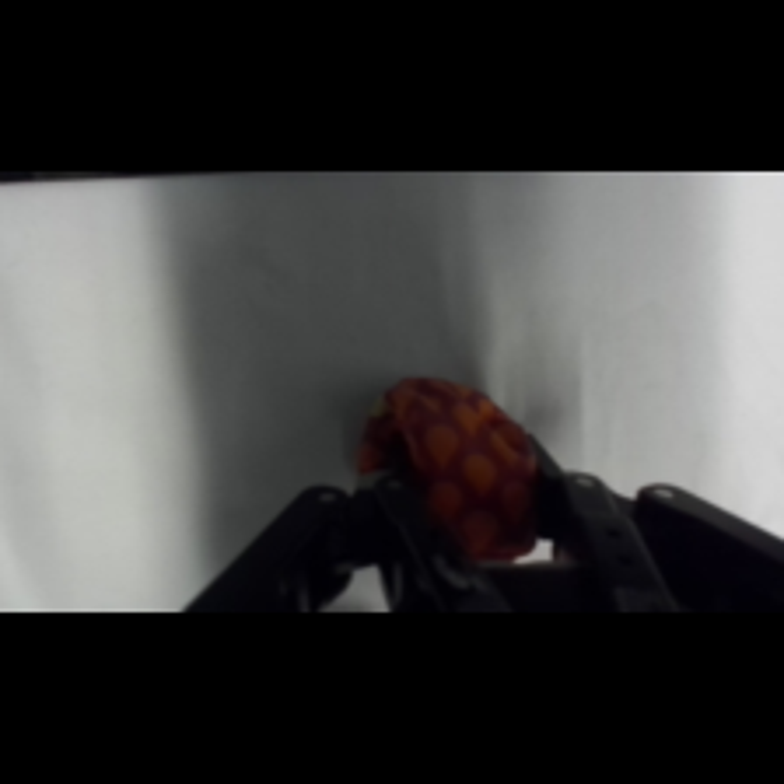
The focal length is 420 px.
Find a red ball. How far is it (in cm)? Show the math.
Location: (460, 467)
Endpoints: (381, 399), (534, 522)
Apparent span = √((534 - 381)² + (522 - 399)²) = 196 px
Real span ≈ 6.0 cm
Depth = focal length × real span / apparent span = 420 × 6.0 / 196 = 12.9 cm
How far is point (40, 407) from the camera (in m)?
0.148
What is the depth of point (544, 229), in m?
0.174
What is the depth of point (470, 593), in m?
0.075
